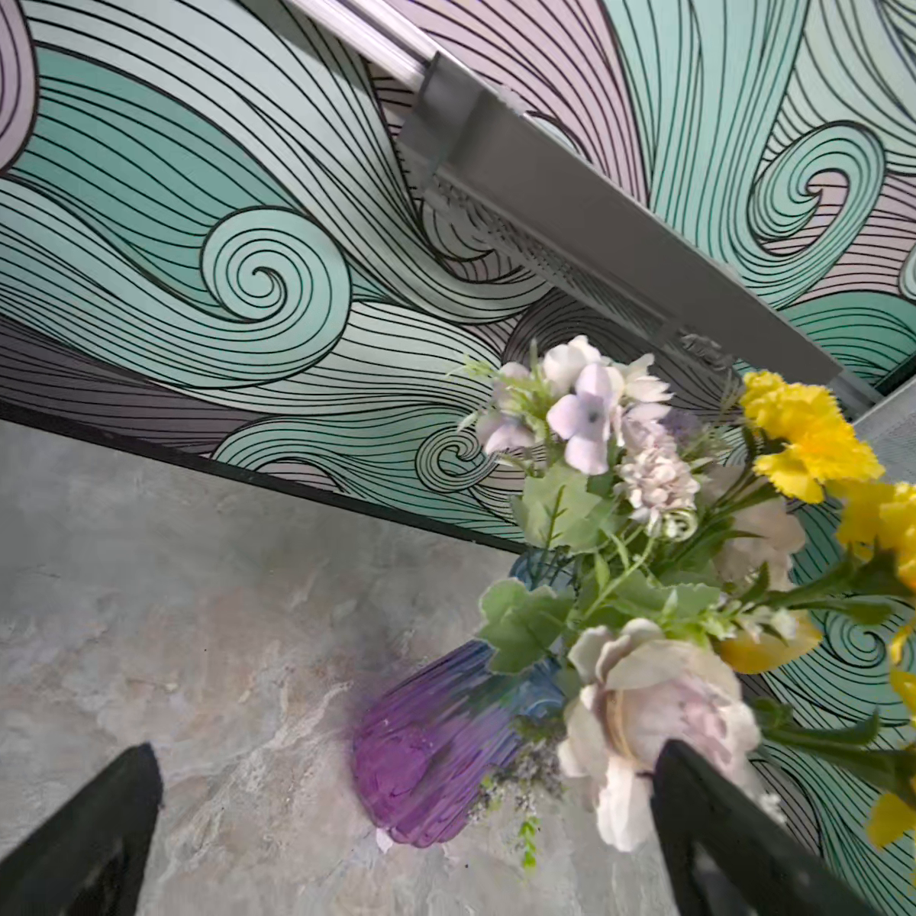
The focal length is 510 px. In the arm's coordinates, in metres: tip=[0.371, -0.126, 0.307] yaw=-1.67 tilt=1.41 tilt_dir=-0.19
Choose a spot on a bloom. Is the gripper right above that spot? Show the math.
Bloom: pixel (661, 691)
Going straight down, the gripper lands: below the picture
Offset right in the picture ≈ 0.095 m
Offset up in the picture ≈ 0.042 m
Picture right, in the arm's axes = (cos(yaw), sin(yaw)) = (cos(-1.67), sin(-1.67)) = (-0.099, -0.995)
Picture up, in the arm's axes = (-sin(yaw), cos(yaw)) = (0.995, -0.099)
Move = offset right · picture right + offset up · picture up = 0.095 · (-0.099, -0.995) + 0.042 · (0.995, -0.099) = (0.032, -0.099) m
Goal = tip + move = (0.371, -0.126) + (0.032, -0.099) = (0.403, -0.225) m
Distance to move = √(0.032² + (-0.099)²) = 0.104 m
Lined up (within 0.02 m)? 0.104 ≥ 0.02, so no
